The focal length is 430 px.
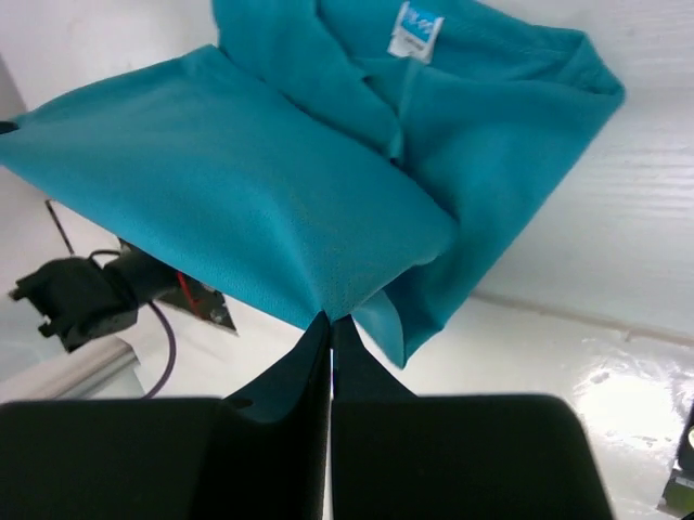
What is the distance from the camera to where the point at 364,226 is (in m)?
0.196

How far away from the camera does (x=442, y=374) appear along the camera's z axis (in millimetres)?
332

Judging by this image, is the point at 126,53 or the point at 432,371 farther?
the point at 126,53

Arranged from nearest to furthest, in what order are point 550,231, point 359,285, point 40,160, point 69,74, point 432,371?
1. point 359,285
2. point 40,160
3. point 550,231
4. point 432,371
5. point 69,74

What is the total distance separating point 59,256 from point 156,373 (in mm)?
255

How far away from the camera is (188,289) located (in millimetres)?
518

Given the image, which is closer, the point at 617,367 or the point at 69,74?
the point at 617,367

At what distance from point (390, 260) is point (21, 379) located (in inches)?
30.05

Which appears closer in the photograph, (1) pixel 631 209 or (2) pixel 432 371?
(1) pixel 631 209

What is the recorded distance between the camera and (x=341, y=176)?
0.735 feet

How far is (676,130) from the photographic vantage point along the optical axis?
0.181 metres

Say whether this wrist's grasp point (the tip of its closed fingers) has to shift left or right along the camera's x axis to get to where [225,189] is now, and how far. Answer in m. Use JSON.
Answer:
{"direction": "left", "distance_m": 0.050}

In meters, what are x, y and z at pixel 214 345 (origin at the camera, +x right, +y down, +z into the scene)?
(-0.177, 0.107, 0.559)

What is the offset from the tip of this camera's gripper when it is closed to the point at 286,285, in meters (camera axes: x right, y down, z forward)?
(-0.018, -0.011, 0.010)

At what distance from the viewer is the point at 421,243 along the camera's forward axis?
20.9 cm

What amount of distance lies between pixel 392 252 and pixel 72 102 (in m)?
0.198

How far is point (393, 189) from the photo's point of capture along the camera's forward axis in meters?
0.235

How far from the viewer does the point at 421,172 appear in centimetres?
25.4

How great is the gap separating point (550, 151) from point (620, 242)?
59mm

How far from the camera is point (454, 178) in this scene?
0.789ft

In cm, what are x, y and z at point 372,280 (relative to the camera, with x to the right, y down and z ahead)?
(0.9, 0.6, 16.7)

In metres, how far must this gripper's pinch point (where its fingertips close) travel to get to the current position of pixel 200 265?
0.060

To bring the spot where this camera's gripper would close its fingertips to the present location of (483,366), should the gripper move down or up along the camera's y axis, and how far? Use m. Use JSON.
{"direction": "down", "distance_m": 0.054}

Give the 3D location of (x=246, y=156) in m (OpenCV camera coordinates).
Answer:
(-0.051, -0.054, 0.213)

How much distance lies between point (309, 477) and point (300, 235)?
0.403 ft

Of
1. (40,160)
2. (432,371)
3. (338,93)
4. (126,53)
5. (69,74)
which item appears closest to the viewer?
(40,160)

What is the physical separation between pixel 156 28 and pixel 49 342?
0.981 ft
